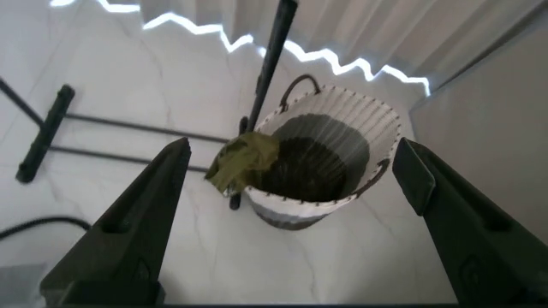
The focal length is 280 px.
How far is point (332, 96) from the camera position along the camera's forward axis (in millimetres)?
856

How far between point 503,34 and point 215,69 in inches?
50.88

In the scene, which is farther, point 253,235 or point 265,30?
point 265,30

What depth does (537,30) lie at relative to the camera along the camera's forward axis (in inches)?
38.76

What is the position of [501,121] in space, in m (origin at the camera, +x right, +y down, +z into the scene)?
(0.896, -0.131, 1.058)

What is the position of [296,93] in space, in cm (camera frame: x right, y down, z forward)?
(12.5, -30.1, 136.6)

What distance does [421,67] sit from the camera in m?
1.49

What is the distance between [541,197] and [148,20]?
175.1cm

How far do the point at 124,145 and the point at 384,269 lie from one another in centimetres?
114.0

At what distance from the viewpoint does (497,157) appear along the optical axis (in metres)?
1.05

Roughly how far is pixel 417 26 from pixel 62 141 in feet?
5.18

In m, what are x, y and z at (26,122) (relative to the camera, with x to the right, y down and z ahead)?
(-0.914, -0.119, 1.023)

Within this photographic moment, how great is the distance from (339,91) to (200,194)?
63.0 centimetres

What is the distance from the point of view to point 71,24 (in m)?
1.25

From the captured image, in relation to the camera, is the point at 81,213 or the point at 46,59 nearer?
the point at 81,213

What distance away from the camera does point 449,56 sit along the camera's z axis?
1387 millimetres

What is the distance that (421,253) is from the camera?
1158mm

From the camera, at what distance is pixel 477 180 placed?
1110 mm

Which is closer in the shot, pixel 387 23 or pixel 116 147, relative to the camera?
pixel 116 147

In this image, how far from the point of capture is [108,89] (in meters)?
1.16

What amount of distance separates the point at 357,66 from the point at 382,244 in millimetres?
949
